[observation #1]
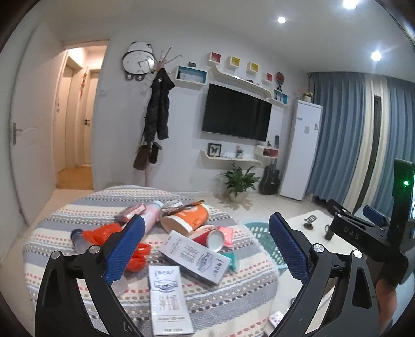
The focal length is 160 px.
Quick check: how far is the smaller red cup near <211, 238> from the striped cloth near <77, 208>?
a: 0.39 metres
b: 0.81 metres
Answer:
a
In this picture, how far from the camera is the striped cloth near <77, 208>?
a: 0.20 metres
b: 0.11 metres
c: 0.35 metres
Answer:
c
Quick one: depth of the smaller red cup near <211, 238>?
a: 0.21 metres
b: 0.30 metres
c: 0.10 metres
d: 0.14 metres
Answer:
b
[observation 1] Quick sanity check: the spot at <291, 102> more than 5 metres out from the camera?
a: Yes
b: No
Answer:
b
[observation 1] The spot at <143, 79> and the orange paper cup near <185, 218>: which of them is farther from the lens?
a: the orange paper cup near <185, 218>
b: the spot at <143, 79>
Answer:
b
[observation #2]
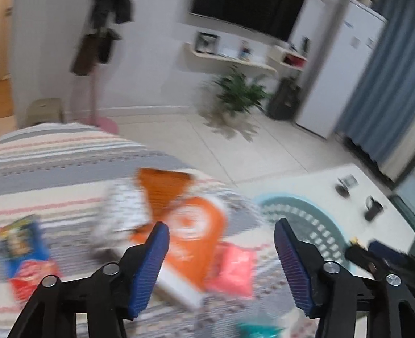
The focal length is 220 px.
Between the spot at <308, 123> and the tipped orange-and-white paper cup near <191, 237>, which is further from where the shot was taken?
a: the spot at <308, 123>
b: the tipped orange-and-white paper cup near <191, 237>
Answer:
a
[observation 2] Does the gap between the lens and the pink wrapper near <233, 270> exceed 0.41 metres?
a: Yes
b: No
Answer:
b
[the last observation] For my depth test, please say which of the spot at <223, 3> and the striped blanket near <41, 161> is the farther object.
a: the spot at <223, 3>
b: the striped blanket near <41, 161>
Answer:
a
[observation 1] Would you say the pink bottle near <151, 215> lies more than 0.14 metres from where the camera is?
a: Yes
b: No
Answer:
a
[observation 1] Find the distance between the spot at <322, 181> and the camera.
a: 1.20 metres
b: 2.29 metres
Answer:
b
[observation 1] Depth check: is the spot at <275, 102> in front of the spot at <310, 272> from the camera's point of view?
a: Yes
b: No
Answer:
b
